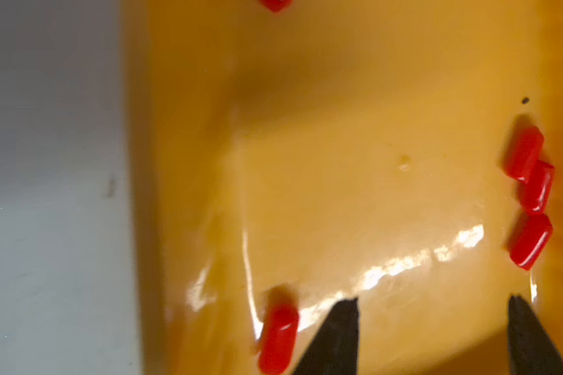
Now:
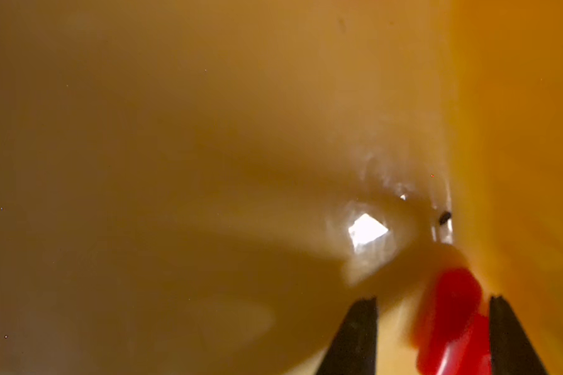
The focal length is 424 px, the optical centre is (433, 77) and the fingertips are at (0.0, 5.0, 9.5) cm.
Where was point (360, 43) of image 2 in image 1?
[497, 0]
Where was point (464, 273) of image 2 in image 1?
[533, 128]
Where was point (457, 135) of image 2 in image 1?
[535, 56]
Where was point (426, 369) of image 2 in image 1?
[511, 174]
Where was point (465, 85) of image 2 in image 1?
[542, 30]
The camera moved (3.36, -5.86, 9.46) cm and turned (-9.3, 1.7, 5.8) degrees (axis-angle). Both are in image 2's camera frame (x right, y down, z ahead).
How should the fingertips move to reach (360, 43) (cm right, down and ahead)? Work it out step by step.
In image 1: (497, 0)
Lens distortion: small
Without the rotation = (497, 0) rotated by (9.3, -1.7, -5.8) degrees = (475, -79)
Disparity in y = -79 - 43 = -122 px
Pixels from centre = -79 - 77 = -156 px
Depth = (focal length * move down - pixels from centre * move ahead) / disparity = (424 * (-5.86) - (-156) * 9.46) / (-122) = (-2484.64 - (-1475.76)) / (-122) = -1008.88 / (-122) = 8.3 cm
Right of the camera = (x - centre x) * depth / focal length = (360 - 433) * 8.3 / 424 = -1.4 cm
Down from the camera = (y - centre y) * depth / focal length = (43 - 77) * 8.3 / 424 = -0.7 cm
Offset = (right, down, depth) - fingertips = (-1.4, -0.7, 8.3) - (0.0, 5.0, 9.5) = (-1.4, -5.7, -1.2) cm
Would the fingertips close on that exact spot? no
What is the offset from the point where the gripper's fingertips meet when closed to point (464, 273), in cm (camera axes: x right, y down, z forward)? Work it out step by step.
In image 1: (533, 128)
Lens distortion: small
Without the rotation = (533, 128) rotated by (9.3, -1.7, -5.8) degrees = (521, 49)
Disparity in y = 49 - 273 = -224 px
Pixels from centre = 49 - 77 = -28 px
Depth = (focal length * move down - pixels from centre * move ahead) / disparity = (424 * (-5.86) - (-28) * 9.46) / (-224) = (-2484.64 - (-264.88)) / (-224) = -2219.76 / (-224) = 9.9 cm
Right of the camera: about 0.7 cm
Down from the camera: about 4.3 cm
Offset = (right, down, depth) - fingertips = (0.7, 4.3, 9.9) - (0.0, 5.0, 9.5) = (0.7, -0.7, 0.4) cm
Would the fingertips close on that exact spot? maybe
